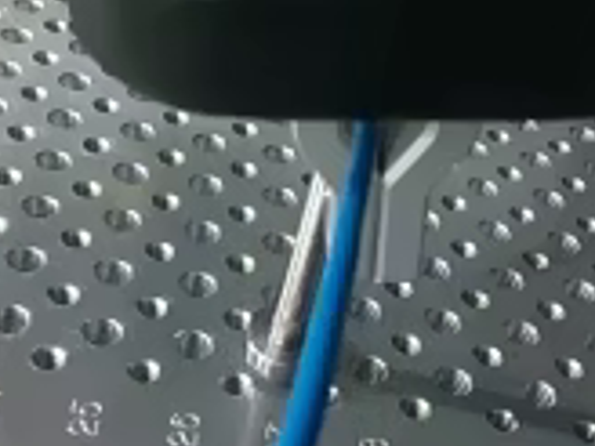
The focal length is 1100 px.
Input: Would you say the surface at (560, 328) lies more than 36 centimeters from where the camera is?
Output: No.
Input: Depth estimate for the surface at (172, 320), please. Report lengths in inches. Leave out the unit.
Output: 9.7
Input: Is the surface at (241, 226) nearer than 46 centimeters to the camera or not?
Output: Yes.
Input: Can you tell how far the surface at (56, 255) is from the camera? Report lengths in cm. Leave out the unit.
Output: 25.6
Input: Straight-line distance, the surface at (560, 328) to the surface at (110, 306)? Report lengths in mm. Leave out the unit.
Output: 111
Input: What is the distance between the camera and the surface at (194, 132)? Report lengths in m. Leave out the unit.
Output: 0.308
